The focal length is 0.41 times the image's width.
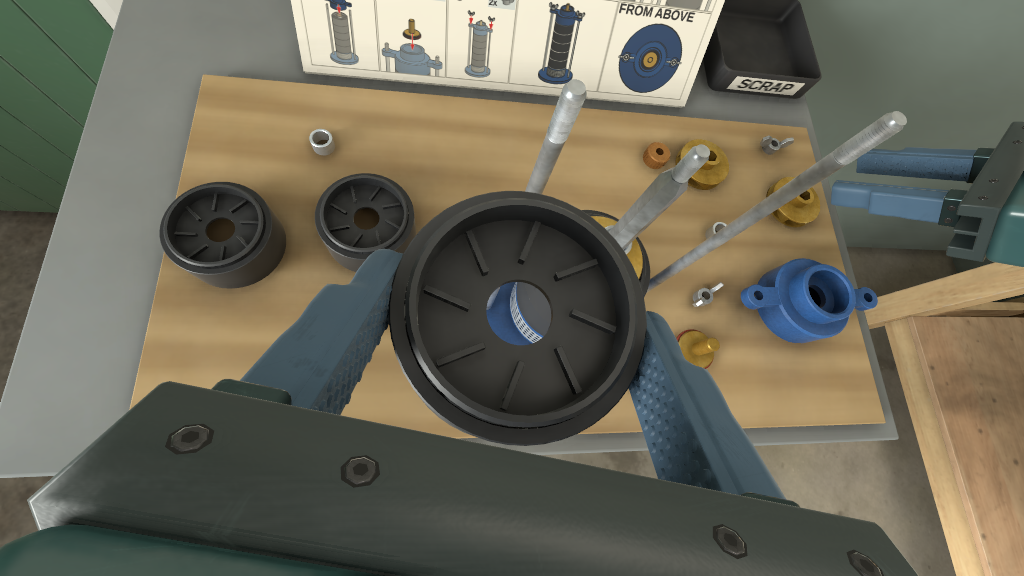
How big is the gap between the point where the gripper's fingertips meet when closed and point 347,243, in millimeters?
257

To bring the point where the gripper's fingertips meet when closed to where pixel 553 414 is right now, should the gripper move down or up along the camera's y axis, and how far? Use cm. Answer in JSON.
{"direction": "down", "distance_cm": 2.9}

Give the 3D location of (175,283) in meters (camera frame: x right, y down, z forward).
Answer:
(-0.277, -0.004, 0.363)

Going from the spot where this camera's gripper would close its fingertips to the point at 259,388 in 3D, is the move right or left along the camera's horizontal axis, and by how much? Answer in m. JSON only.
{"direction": "left", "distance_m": 0.045}

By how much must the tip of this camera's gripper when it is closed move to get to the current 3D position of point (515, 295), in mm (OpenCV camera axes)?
(1, 0, 207)

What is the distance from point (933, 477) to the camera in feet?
3.658

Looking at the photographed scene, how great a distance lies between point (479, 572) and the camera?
48mm

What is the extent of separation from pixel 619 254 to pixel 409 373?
0.250 ft

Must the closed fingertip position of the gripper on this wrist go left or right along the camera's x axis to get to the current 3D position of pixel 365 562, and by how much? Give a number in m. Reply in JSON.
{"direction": "left", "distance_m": 0.017}

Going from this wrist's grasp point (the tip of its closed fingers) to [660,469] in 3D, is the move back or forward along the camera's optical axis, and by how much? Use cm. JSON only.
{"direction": "back", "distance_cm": 4.2}

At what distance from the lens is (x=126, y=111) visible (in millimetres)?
412

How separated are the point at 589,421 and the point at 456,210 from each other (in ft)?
0.250

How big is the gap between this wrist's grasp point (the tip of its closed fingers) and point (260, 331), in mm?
297

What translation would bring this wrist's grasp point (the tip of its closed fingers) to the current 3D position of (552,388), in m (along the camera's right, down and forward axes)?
(0.011, 0.024, -0.018)

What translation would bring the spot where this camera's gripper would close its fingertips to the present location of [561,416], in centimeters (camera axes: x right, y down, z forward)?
(1.2, 2.9, -3.1)

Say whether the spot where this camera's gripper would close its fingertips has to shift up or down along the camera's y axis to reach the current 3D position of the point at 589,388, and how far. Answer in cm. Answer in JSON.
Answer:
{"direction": "down", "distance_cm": 2.5}

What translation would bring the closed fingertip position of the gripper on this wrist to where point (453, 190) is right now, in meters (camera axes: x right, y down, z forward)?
(-0.059, -0.101, 0.276)

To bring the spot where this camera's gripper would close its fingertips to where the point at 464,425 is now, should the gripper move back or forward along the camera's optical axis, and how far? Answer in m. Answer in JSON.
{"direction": "back", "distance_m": 0.031}

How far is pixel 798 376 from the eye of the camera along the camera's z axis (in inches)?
16.87

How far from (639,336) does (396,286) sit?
0.076m
